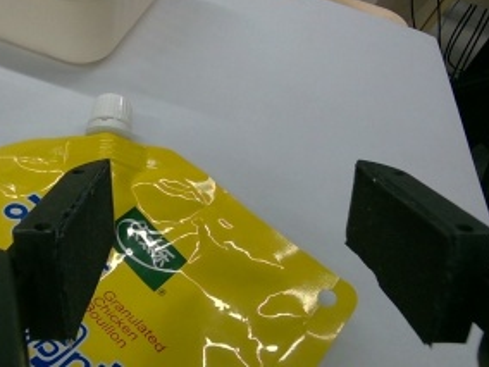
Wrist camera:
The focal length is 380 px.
1. When the packet at pixel 210,290 is pulled away from the white cap at pixel 109,119, which side of the packet at pixel 210,290 goes first, right or left?
Right
2. What sign is the white cap at pixel 109,119's horizontal offset from centre if leftward counts as positive, negative or positive?
Positive
3. Using the usual image convention with the origin at the top-left corner, which has a greater row index: the white cap at pixel 109,119 or the packet at pixel 210,290?
The packet
4. Scanning this photo from bottom to top, which do you reach first, the packet at pixel 210,290 or the white cap at pixel 109,119?
The packet
